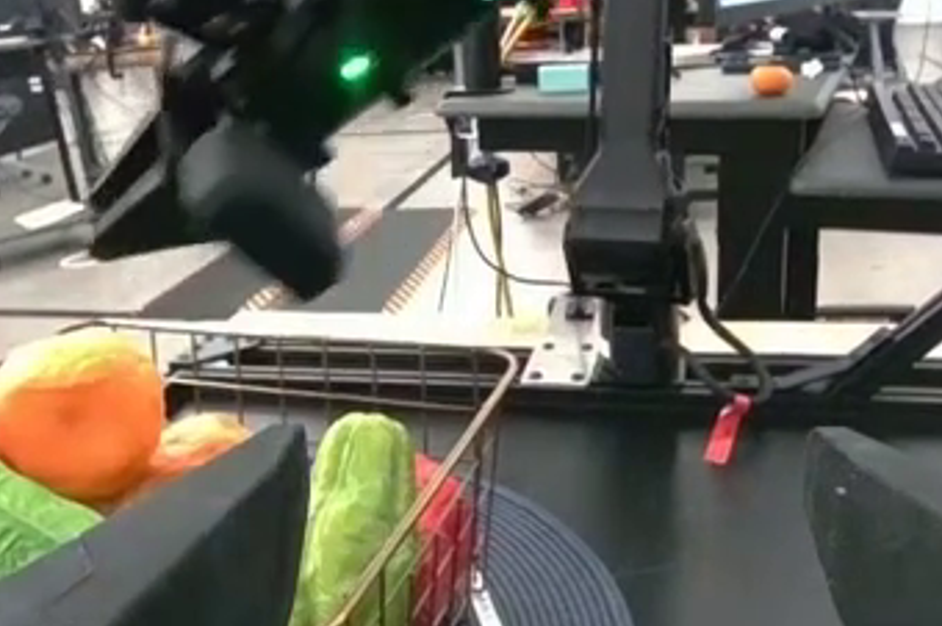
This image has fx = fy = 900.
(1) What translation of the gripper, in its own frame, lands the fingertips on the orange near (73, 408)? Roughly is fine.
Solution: Left 184 mm / down 115 mm / forward 247 mm
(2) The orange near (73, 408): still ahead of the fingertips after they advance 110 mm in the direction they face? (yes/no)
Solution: Yes
